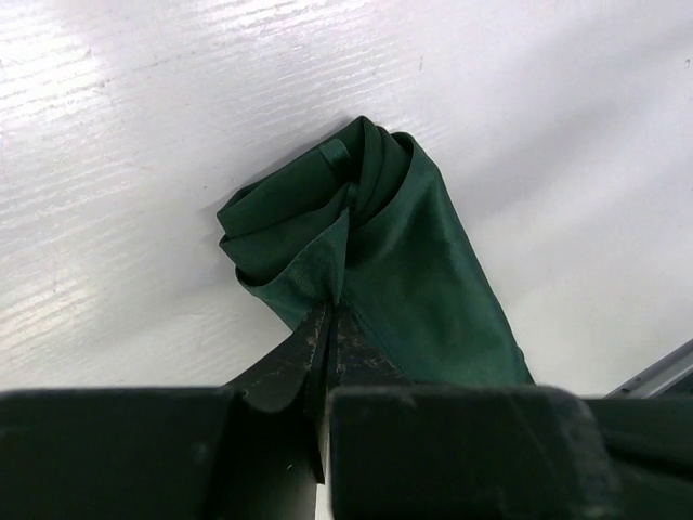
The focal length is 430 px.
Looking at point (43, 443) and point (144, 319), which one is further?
point (144, 319)

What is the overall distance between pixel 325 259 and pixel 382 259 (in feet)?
0.120

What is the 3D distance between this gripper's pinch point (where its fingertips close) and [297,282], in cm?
1.6

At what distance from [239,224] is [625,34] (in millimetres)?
205

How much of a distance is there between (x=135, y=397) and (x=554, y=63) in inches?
8.71

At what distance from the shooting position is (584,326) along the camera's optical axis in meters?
0.290

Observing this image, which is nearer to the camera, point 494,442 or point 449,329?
point 494,442

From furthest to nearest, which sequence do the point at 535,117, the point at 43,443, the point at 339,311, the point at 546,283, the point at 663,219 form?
the point at 663,219
the point at 546,283
the point at 535,117
the point at 339,311
the point at 43,443

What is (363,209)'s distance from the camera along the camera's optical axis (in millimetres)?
159

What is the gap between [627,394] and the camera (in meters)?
0.345

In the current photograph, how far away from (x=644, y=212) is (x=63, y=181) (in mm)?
309

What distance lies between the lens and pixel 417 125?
179 millimetres

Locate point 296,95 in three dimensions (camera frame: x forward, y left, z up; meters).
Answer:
(0.155, 0.020, 0.062)

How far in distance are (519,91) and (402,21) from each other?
0.222 feet

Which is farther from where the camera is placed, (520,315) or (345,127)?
(520,315)

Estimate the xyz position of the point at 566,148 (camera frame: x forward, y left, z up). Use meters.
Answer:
(0.218, -0.113, 0.061)

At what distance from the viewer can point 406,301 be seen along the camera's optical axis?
193mm

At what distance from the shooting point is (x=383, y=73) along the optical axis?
164 mm

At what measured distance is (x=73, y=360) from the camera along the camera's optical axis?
6.33 inches

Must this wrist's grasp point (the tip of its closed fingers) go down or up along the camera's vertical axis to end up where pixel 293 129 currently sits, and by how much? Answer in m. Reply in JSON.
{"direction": "up", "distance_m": 0.068}

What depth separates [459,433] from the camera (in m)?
0.032

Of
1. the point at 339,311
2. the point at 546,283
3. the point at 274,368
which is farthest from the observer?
the point at 546,283

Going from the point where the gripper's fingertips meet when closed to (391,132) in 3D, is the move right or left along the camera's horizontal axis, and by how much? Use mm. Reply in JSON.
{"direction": "right", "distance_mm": 23}

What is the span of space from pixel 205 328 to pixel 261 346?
2.7 centimetres

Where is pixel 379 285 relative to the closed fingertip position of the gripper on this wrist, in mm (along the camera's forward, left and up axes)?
(33, -19, 8)

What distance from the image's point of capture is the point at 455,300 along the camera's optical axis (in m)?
0.203

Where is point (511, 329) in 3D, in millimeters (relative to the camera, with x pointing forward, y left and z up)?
(246, -95, -37)
